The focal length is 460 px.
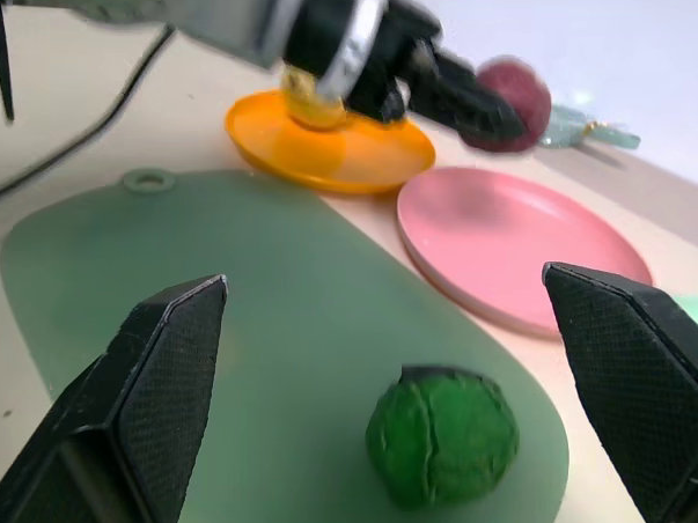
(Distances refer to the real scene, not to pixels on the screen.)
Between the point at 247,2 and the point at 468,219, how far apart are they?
24.4 cm

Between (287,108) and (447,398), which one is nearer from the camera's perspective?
(447,398)

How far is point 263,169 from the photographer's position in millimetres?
370

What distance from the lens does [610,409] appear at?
0.080 m

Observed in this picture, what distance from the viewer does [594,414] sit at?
0.279ft

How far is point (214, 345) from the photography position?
0.092 meters

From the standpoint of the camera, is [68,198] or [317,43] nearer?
[317,43]

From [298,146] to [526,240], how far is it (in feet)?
0.715

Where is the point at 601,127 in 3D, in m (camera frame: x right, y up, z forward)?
(0.318, 0.169, 0.577)

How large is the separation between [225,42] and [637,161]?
0.608 m

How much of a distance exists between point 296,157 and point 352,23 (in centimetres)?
20.2

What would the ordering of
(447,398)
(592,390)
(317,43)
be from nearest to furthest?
(592,390)
(447,398)
(317,43)

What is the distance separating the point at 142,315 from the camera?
7.2 cm

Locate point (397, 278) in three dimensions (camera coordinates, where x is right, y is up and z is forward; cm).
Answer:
(3.2, -1.1, 30.3)

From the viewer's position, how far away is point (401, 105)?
26.6 cm

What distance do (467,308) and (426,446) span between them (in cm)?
14.7

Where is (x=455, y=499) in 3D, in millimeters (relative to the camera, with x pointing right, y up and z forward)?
(39, -86, 166)

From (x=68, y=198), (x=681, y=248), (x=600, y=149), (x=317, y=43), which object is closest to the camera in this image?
(x=317, y=43)

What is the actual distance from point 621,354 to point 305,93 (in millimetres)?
398

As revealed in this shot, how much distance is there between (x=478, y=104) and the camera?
0.780ft

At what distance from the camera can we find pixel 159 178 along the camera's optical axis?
33.2 centimetres

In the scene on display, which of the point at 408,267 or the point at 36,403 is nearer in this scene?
the point at 36,403

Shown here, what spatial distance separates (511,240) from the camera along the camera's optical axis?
0.368m
